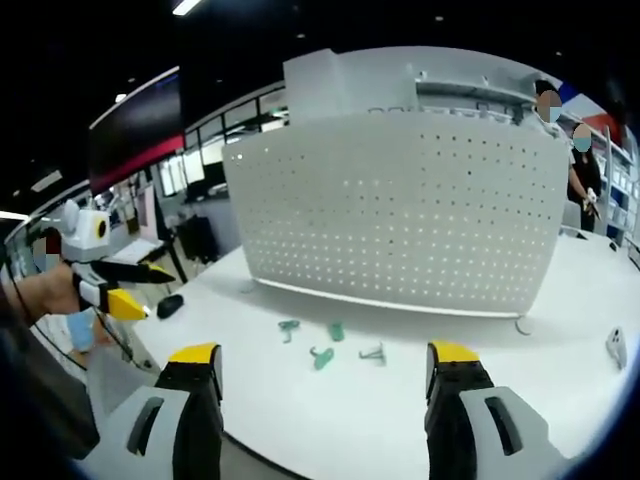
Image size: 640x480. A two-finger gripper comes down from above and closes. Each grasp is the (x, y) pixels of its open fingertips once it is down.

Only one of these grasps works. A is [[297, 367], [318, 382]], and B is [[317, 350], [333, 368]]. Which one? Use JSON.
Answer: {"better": "B", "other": "misses"}

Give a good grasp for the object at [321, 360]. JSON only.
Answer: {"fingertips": [[314, 352], [334, 365]]}

